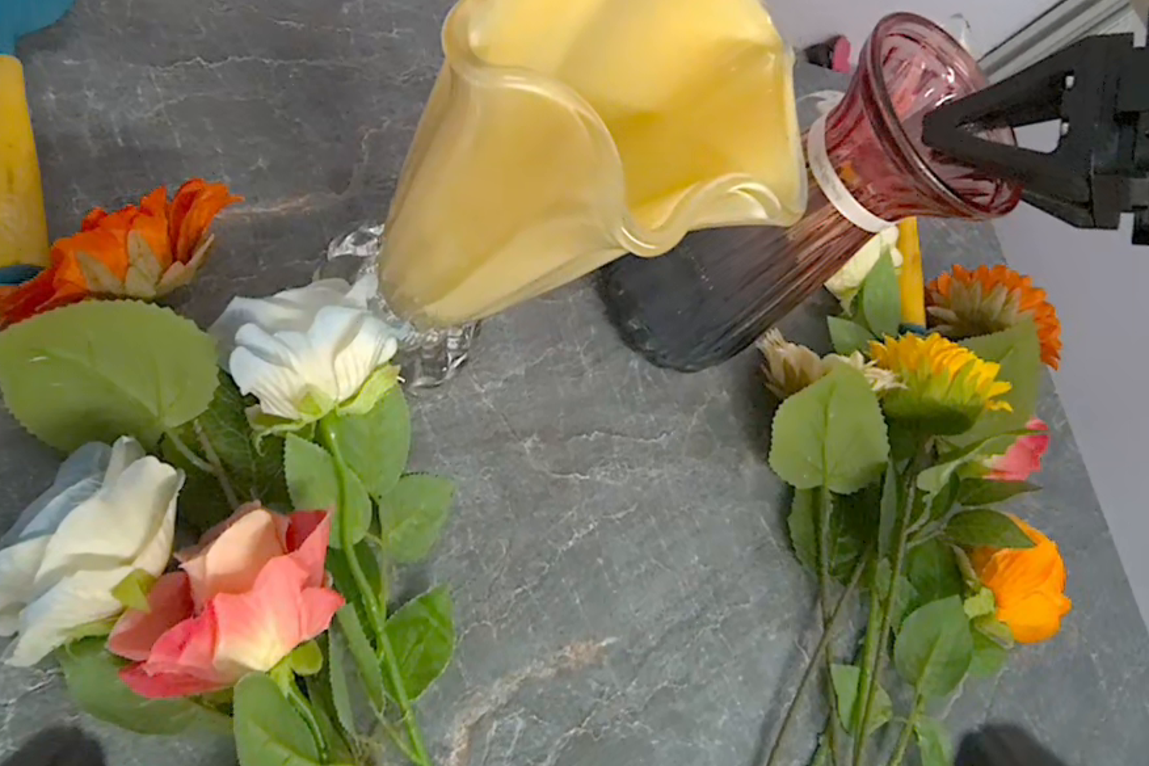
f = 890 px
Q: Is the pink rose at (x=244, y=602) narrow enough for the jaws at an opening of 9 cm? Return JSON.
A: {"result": true}
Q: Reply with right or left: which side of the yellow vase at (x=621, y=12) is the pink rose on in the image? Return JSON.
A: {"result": "left"}
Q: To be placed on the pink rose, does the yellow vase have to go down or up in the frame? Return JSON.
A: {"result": "down"}
